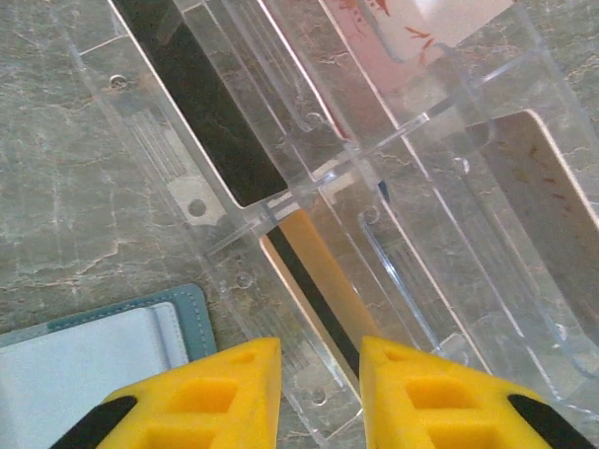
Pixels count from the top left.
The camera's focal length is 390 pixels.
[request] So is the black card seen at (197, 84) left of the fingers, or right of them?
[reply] Left, no doubt.
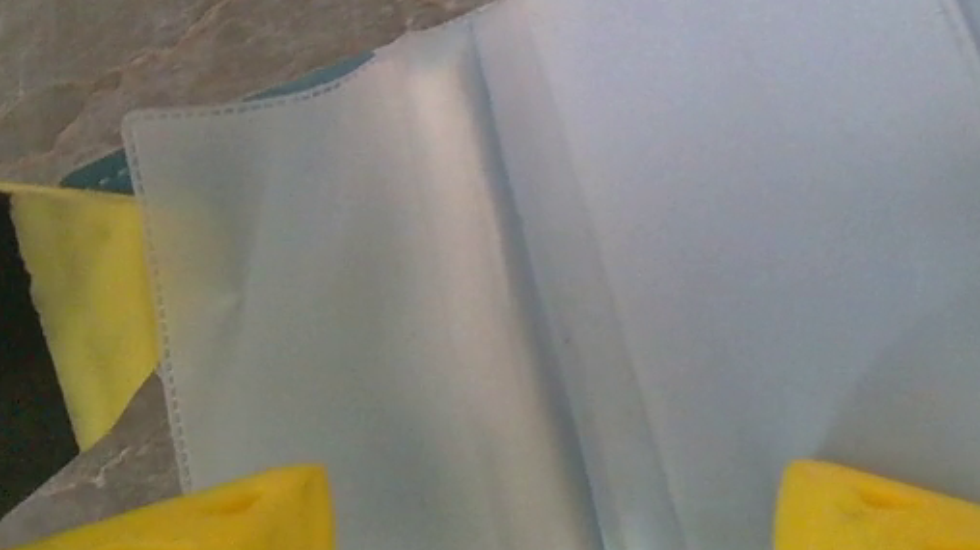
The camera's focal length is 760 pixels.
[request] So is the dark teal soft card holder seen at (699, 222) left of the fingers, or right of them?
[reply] Right, no doubt.
